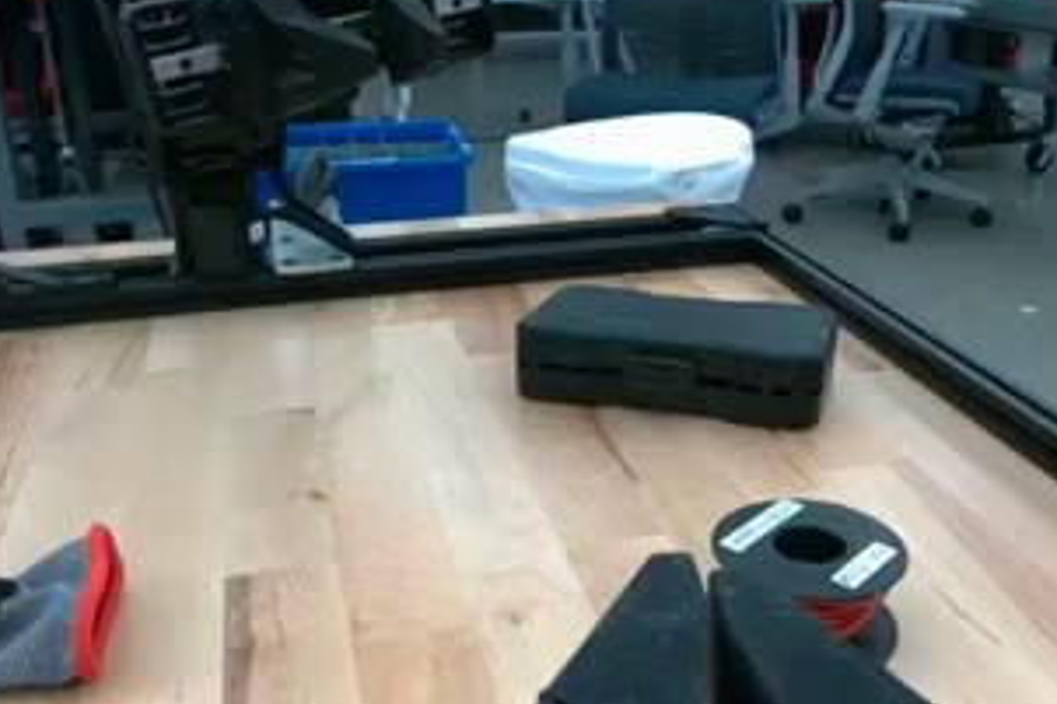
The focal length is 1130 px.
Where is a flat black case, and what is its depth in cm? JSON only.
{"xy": [673, 348], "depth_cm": 56.1}
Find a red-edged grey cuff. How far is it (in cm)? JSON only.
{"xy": [22, 639], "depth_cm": 37.6}
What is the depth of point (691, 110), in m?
2.839
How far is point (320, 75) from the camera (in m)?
0.501
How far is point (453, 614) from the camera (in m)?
0.415
